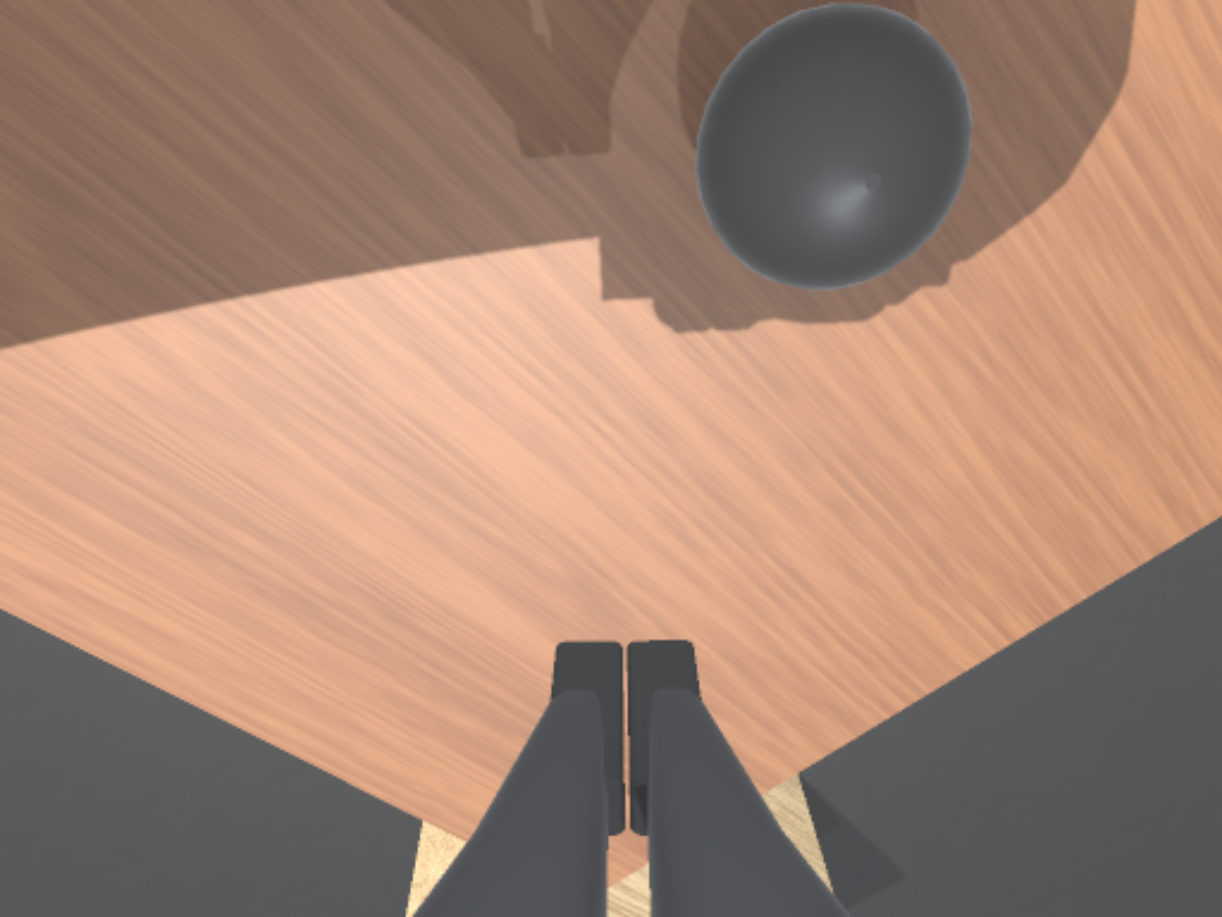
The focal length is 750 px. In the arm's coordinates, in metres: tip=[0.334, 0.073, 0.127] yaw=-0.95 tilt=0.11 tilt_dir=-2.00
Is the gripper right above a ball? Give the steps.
Ball: at (834, 146)
Going straight down, the gripper lands at: (598, 360)
Error right in the image ≈ 0.043 m
Error up in the image ≈ 0.064 m
Image right, in the arm's axes = (cos(yaw), sin(yaw)) = (cos(-0.95), sin(-0.95)) = (0.582, -0.813)
Image up, in the arm's axes = (-sin(yaw), cos(yaw)) = (0.813, 0.582)
Move = error right × image right + error up × image up = 0.043 × (0.582, -0.813) + 0.064 × (0.813, 0.582) = (0.077, 0.002) m
Goal = tip + move = (0.334, 0.073) + (0.077, 0.002) = (0.411, 0.075) m
Length of the move = √(0.077² + 0.002²) = 0.077 m
Lined up (within 0.02 m)? 0.077 ≥ 0.02, so no
